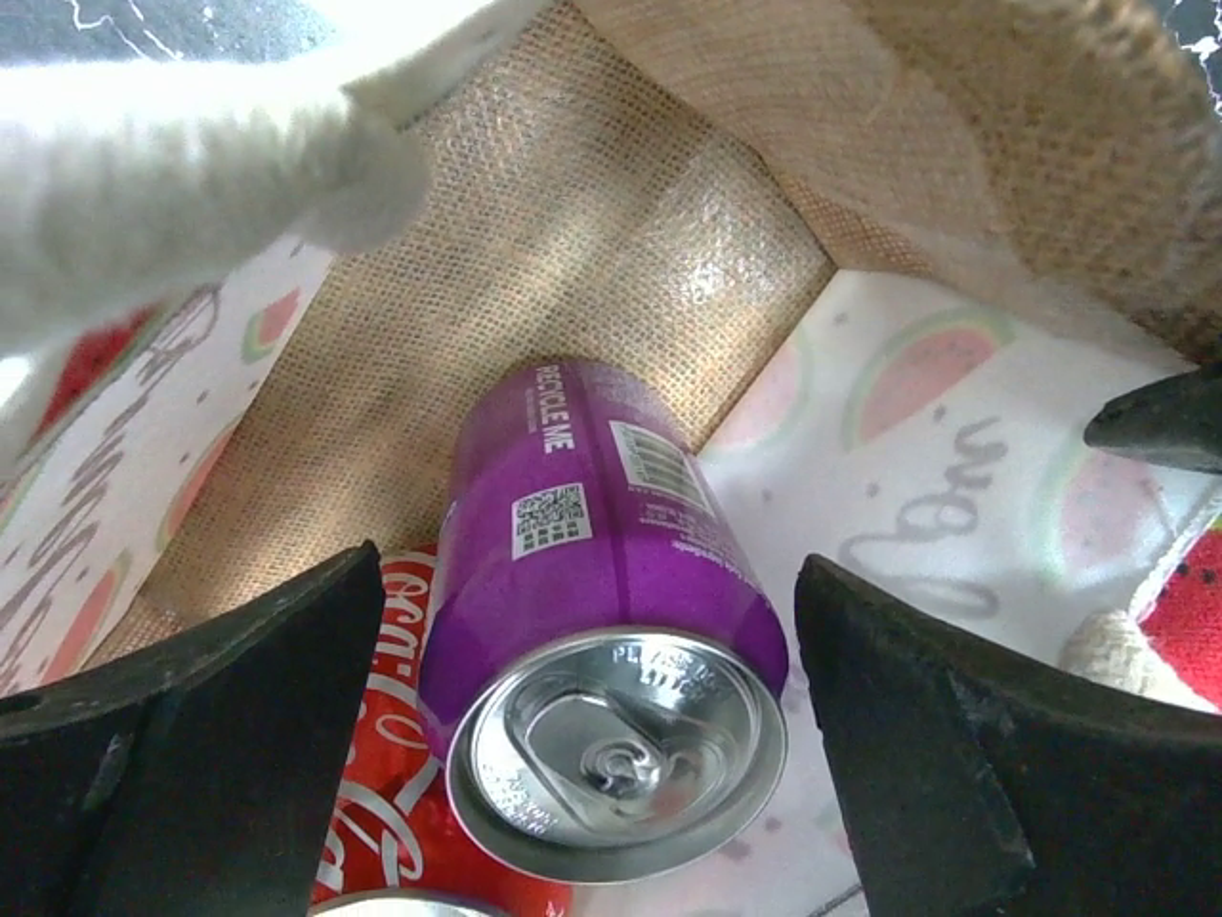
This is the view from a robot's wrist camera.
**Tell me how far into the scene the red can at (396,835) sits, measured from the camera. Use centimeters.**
The red can at (396,835) sits about 13.0 centimeters away.

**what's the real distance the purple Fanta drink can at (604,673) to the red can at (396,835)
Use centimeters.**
Straight line: 5.4 centimeters.

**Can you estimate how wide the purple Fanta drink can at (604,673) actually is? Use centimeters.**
Around 5.6 centimeters, I'd say.

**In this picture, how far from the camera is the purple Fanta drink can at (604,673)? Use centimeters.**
It's roughly 11.0 centimeters from the lens.

